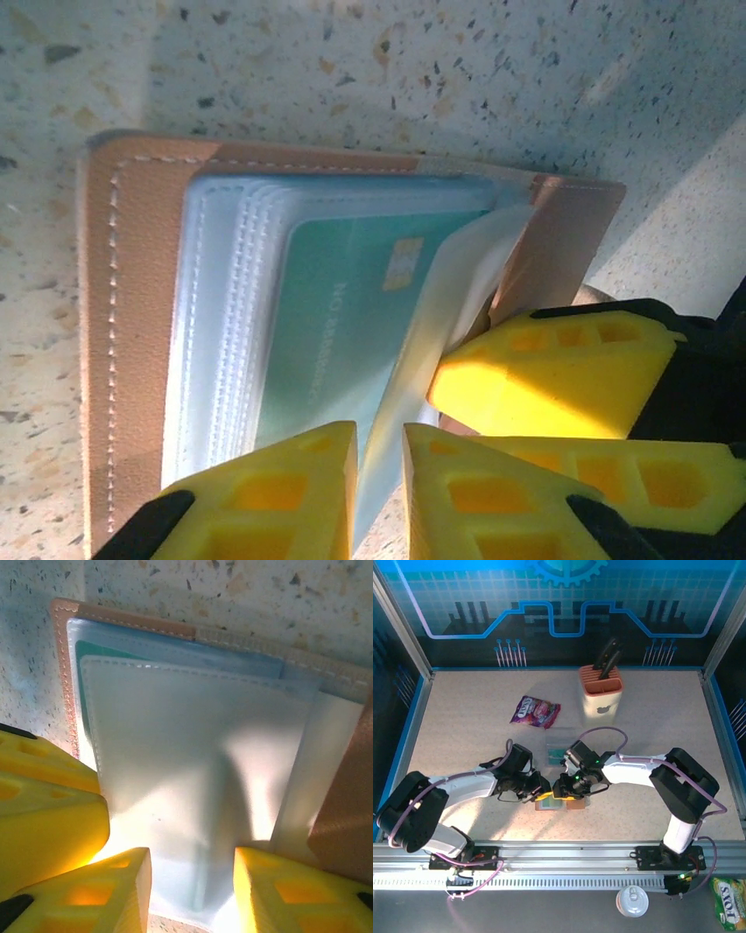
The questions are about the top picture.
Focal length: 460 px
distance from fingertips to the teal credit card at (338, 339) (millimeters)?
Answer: 25 millimeters
